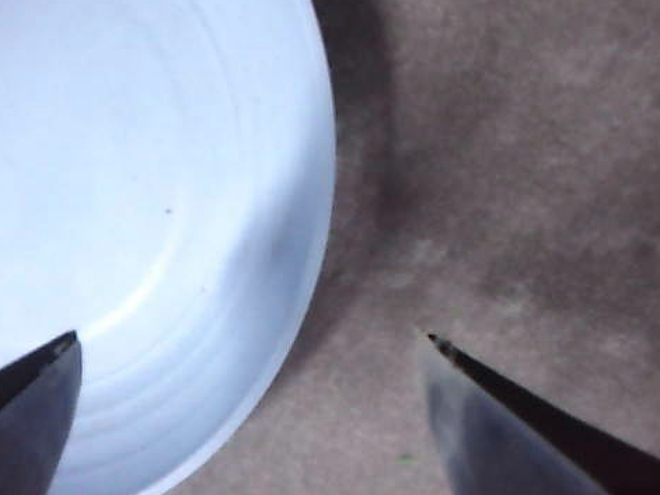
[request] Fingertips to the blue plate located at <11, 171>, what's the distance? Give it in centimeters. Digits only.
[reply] 10
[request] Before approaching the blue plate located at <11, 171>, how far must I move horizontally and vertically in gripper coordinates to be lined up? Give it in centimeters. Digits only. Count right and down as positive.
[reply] -7, -2
